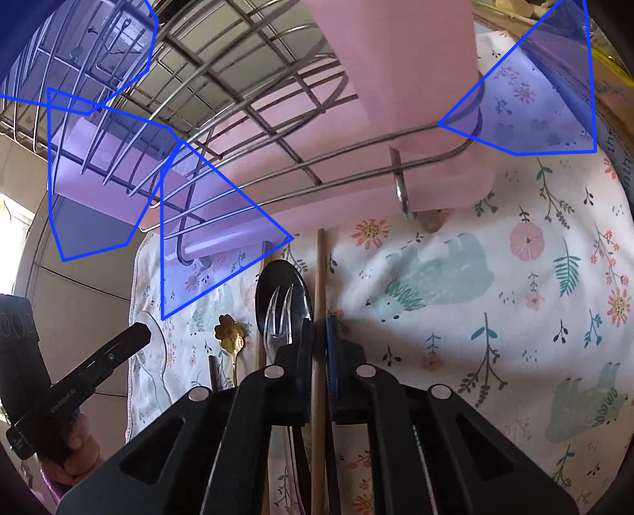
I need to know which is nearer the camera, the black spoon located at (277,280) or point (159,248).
the black spoon located at (277,280)
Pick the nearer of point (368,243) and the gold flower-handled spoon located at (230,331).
point (368,243)
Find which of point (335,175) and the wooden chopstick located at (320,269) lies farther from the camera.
the wooden chopstick located at (320,269)
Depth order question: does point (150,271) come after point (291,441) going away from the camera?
yes
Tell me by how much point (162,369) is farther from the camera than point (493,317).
10.9 cm
